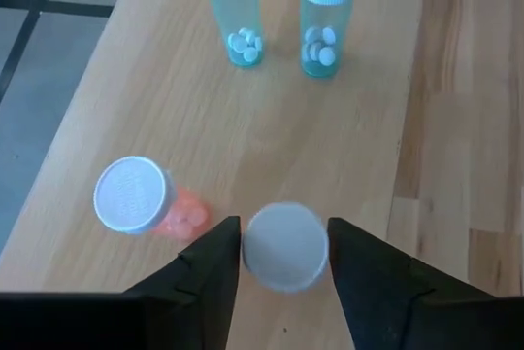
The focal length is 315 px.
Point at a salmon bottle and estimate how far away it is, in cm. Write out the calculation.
Pixel: (130, 195)
Edge pixels: (148, 232), (158, 165)
Span in pixels = √((158 − 148)² + (232 − 165)²) = 68 px
Real span ≈ 2.3 cm
Distance = focal length × real span / span in pixels = 315 × 2.3 / 68 = 10.7 cm
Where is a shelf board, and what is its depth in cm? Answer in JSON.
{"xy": [337, 146], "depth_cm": 16.7}
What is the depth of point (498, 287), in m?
0.270
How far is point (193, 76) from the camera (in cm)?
19.0
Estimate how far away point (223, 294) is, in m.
0.072
